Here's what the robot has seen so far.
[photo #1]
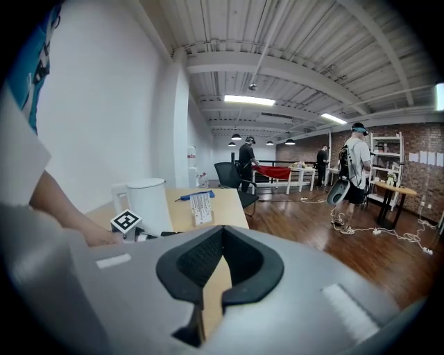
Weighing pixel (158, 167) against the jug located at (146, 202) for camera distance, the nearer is the jug located at (146, 202).
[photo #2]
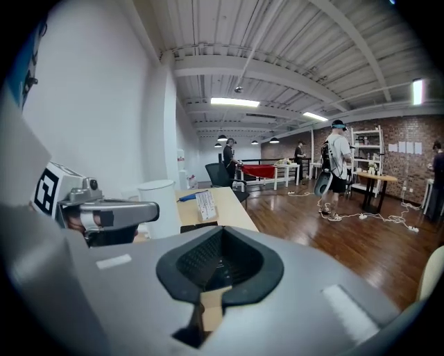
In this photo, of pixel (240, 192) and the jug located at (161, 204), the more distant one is pixel (240, 192).
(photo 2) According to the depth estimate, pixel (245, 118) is 406 centimeters from the camera.
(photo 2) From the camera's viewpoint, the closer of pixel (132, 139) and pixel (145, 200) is pixel (145, 200).
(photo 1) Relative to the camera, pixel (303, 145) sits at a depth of 492 centimeters.
